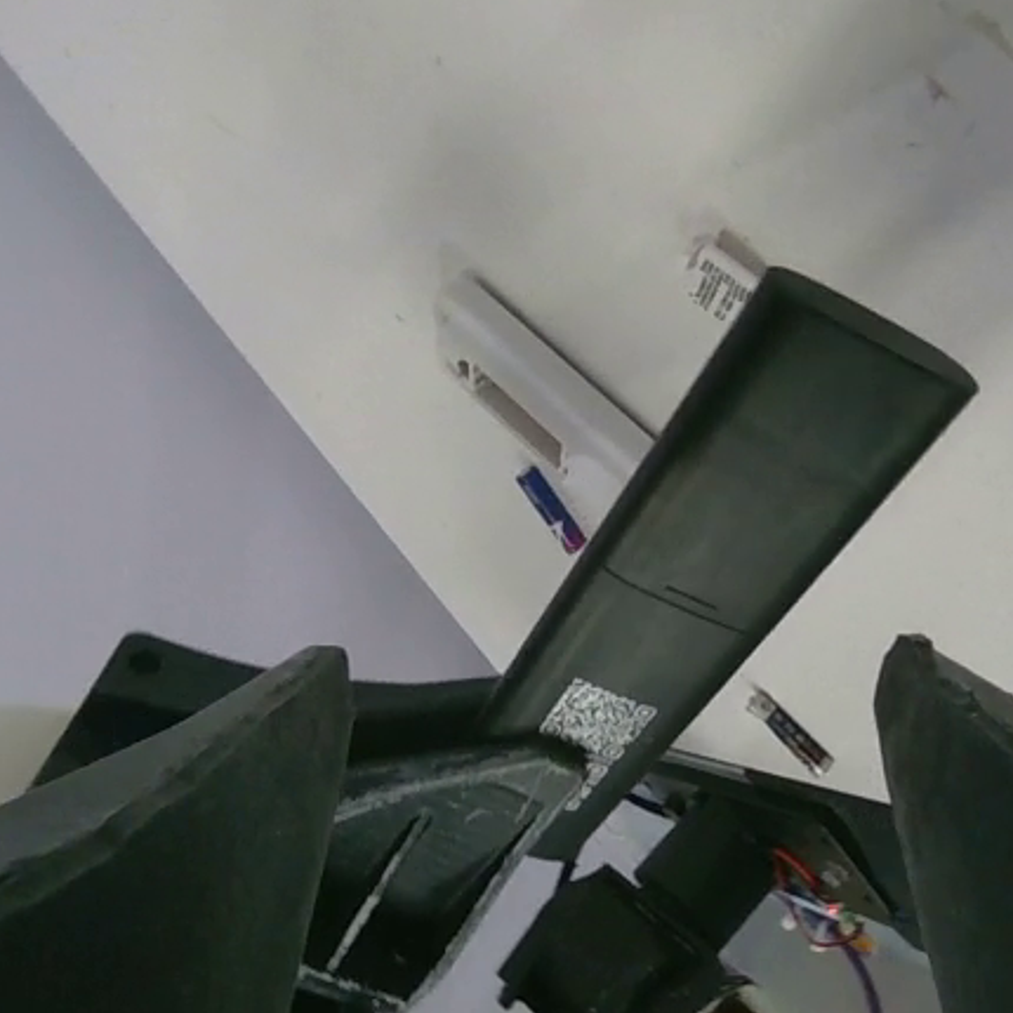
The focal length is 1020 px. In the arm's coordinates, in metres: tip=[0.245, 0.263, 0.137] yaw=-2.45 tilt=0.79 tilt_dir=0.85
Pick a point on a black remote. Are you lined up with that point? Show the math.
Black remote: at (731, 505)
Going straight down, the gripper lands at: (824, 467)
Gap right in the picture ≈ -0.010 m
Gap up in the picture ≈ -0.009 m
Picture right, in the arm's axes = (cos(yaw), sin(yaw)) = (cos(-2.45), sin(-2.45)) = (-0.770, -0.638)
Picture up, in the arm's axes = (-sin(yaw), cos(yaw)) = (0.638, -0.770)
Move = gap right · picture right + gap up · picture up = -0.010 · (-0.770, -0.638) + (-0.009) · (0.638, -0.770) = (0.002, 0.013) m
Goal = tip + move = (0.245, 0.263) + (0.002, 0.013) = (0.247, 0.276) m
Distance to move = √(0.002² + 0.013²) = 0.013 m
Lined up (within 0.02 m)? 0.013 < 0.02, so yes
